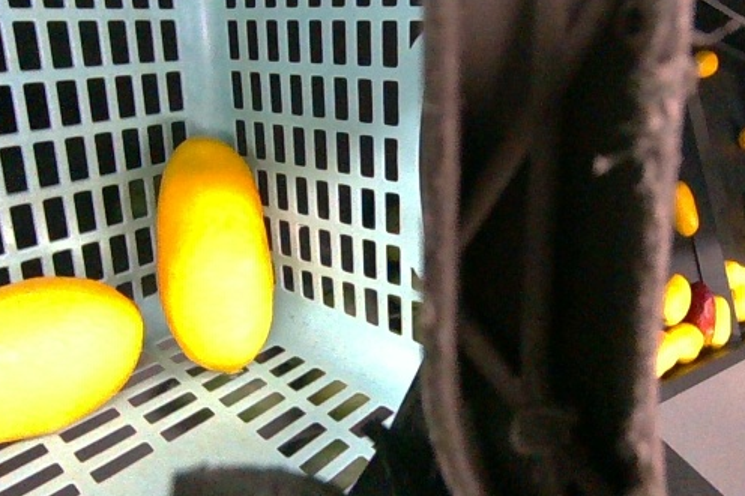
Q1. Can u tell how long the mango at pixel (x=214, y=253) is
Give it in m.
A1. 0.113 meters.

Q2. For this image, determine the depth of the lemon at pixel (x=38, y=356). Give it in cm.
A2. 23.4 centimeters.

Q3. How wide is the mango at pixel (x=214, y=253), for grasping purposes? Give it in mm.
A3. 52 millimeters.

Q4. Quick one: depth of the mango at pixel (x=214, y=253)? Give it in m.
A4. 0.275 meters.

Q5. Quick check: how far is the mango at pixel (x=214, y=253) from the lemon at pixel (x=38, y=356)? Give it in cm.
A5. 7.7 centimeters.

